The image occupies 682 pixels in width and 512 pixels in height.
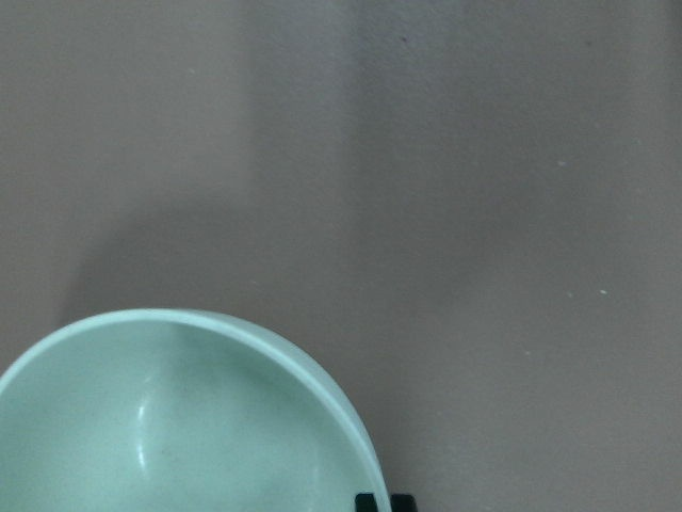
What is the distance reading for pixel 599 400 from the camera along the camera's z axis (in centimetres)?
19.8

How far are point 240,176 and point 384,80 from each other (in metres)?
0.068

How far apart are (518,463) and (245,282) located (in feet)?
0.440

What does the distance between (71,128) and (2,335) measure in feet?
0.304

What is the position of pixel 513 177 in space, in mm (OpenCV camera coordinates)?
(67, -30, 193)

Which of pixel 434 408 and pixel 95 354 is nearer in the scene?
pixel 95 354

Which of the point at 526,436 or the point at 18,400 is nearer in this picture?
the point at 18,400

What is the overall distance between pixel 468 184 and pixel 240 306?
10.4 centimetres

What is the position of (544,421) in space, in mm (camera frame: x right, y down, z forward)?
(82, 68, 200)

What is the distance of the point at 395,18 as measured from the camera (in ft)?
0.624

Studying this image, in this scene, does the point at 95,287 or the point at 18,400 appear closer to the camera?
the point at 18,400

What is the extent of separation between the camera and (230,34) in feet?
0.635

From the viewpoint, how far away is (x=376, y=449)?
0.670 ft

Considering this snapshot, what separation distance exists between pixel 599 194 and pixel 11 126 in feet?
0.780

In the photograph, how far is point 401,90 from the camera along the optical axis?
0.192 meters

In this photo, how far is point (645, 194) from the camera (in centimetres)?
19.1

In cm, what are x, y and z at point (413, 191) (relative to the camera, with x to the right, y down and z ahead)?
(2.8, -2.5, 19.5)

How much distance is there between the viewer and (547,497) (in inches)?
7.97

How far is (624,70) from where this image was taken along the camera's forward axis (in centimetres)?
18.8

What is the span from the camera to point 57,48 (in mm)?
198

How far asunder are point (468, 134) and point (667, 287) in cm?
9.9
